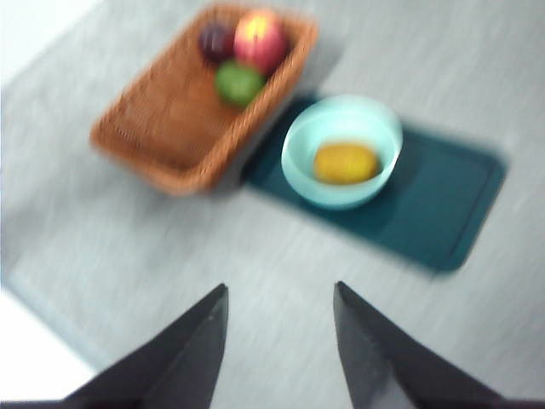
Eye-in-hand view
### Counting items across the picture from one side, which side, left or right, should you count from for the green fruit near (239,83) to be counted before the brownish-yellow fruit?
left

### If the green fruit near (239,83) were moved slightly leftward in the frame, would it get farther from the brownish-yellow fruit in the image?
yes

